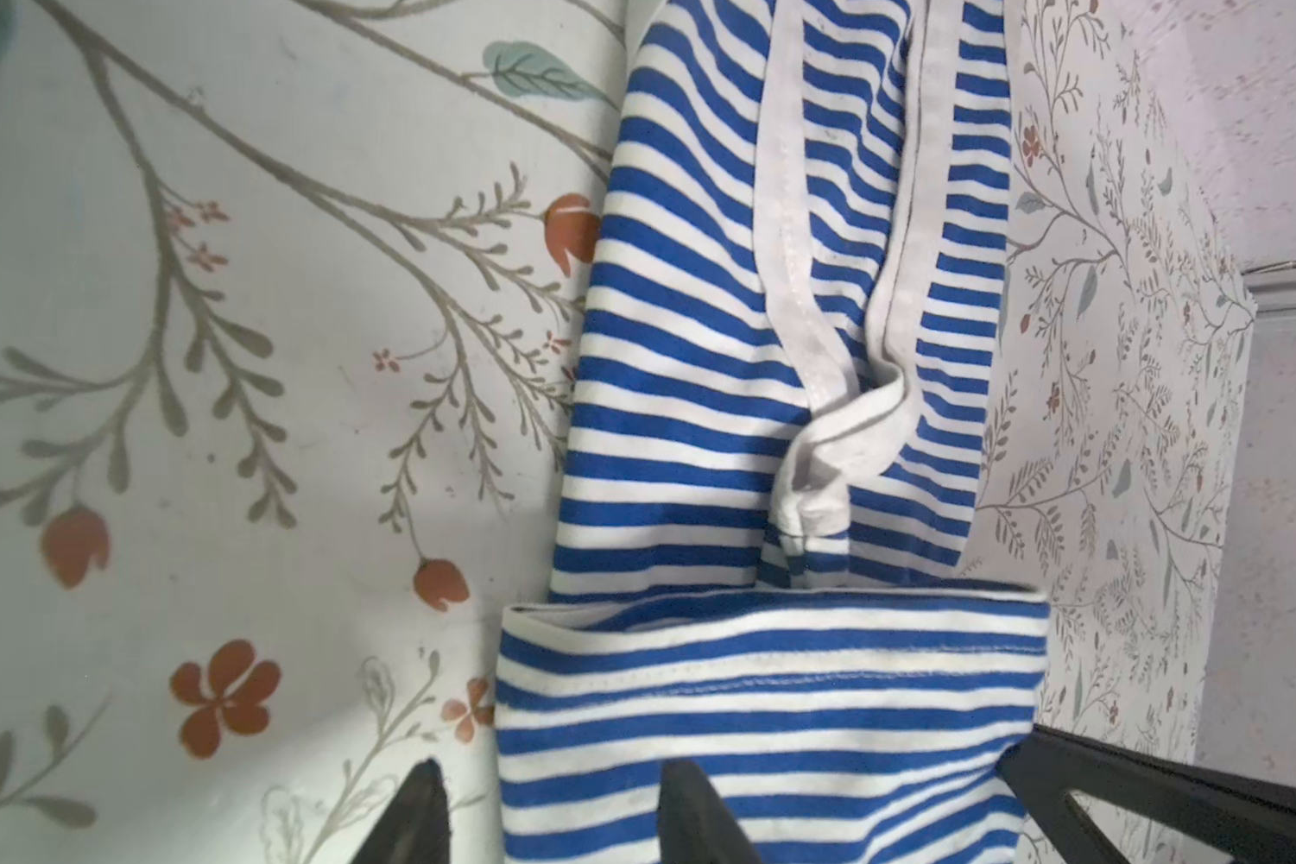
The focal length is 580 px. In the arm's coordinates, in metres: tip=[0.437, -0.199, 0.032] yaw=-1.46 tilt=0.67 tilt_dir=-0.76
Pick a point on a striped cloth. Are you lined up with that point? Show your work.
Striped cloth: pixel (796, 289)
Spot straight below the gripper: (506, 742)
Gap right in the picture: about 0.087 m
Gap up in the picture: about 0.091 m
Picture right, in the arm's axes = (cos(yaw), sin(yaw)) = (cos(-1.46), sin(-1.46)) = (0.111, -0.994)
Picture up, in the arm's axes = (-sin(yaw), cos(yaw)) = (0.994, 0.111)
Move = gap right * picture right + gap up * picture up = 0.087 * (0.111, -0.994) + 0.091 * (0.994, 0.111) = (0.100, -0.076) m
New position = tip + move = (0.437, -0.199) + (0.100, -0.076) = (0.537, -0.275) m
Length of the move = sqrt(0.100^2 + (-0.076)^2) = 0.126 m
Lined up (within 0.02 m)? 0.126 >= 0.02, so no
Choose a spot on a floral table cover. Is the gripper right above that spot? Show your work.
Floral table cover: pixel (192, 228)
Spot straight below the gripper: (506, 742)
Gap right in the picture: about -0.048 m
Gap up in the picture: about 0.086 m
Picture right, in the arm's axes = (cos(yaw), sin(yaw)) = (cos(-1.46), sin(-1.46)) = (0.111, -0.994)
Picture up, in the arm's axes = (-sin(yaw), cos(yaw)) = (0.994, 0.111)
Move = gap right * picture right + gap up * picture up = -0.048 * (0.111, -0.994) + 0.086 * (0.994, 0.111) = (0.080, 0.057) m
New position = tip + move = (0.437, -0.199) + (0.080, 0.057) = (0.517, -0.142) m
Length of the move = sqrt(0.080^2 + 0.057^2) = 0.098 m
Lined up (within 0.02 m)? 0.098 >= 0.02, so no
